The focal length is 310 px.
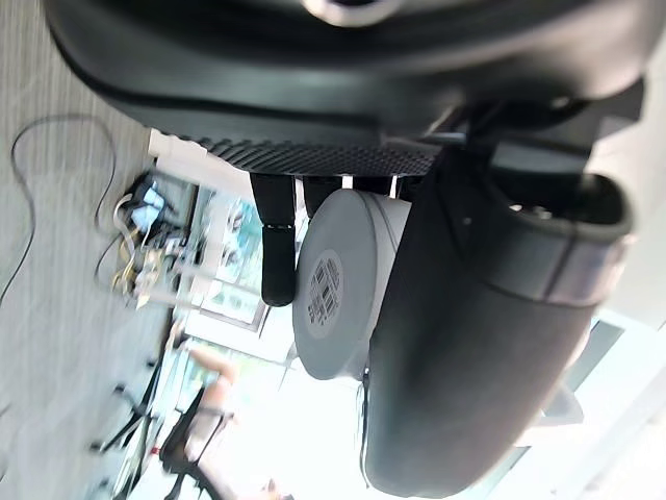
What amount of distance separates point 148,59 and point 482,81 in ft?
0.158

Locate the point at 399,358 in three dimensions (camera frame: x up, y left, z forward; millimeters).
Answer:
(-19, -11, 65)

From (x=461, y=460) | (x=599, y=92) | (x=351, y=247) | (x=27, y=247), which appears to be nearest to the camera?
(x=599, y=92)

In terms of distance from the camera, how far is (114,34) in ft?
0.144

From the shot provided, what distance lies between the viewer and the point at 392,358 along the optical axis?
66mm

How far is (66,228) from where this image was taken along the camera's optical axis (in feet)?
3.819

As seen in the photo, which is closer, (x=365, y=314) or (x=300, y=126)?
(x=300, y=126)

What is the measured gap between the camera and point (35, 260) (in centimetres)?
109.8

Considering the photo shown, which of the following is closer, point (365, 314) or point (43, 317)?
point (365, 314)

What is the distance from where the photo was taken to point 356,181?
0.417 ft

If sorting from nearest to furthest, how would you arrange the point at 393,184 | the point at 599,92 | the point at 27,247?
the point at 599,92
the point at 393,184
the point at 27,247

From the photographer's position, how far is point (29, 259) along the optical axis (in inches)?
42.12

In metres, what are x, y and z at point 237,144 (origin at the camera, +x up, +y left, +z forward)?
(0.028, 0.025, 0.072)

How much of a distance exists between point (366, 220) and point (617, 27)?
6.1 cm

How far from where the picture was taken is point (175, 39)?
0.137 ft

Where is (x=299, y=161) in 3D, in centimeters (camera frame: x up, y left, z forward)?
(2.9, 1.4, 8.8)

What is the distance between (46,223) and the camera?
107.1cm

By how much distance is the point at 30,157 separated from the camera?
91.0 centimetres

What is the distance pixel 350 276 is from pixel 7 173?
49.50 inches

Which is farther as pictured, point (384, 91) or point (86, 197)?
point (86, 197)

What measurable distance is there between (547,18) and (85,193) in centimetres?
155.2

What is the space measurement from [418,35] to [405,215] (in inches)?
2.15

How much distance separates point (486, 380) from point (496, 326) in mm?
12
